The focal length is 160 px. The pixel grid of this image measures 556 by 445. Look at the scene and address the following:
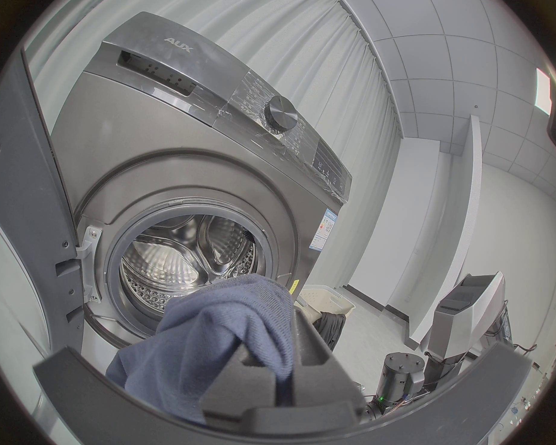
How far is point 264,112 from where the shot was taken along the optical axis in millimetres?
210

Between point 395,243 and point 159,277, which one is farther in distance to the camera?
point 395,243

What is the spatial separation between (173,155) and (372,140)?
1.865m

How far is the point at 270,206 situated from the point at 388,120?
2400mm

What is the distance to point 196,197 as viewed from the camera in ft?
0.689

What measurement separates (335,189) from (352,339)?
1275 mm

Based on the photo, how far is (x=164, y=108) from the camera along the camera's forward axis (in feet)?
0.457

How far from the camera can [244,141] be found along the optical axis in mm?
213

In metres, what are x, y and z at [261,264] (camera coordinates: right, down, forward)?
(-0.037, 0.093, 0.336)

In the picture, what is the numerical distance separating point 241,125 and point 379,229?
2.447 m

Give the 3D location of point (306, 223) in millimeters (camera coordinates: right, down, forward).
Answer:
(65, 3, 353)

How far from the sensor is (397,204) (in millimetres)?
1963

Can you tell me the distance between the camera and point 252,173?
0.246m

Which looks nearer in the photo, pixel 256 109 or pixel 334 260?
pixel 256 109

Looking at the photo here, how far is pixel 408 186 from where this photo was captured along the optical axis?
190.9 centimetres

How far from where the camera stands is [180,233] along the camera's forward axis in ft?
1.507

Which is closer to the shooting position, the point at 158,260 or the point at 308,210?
the point at 308,210
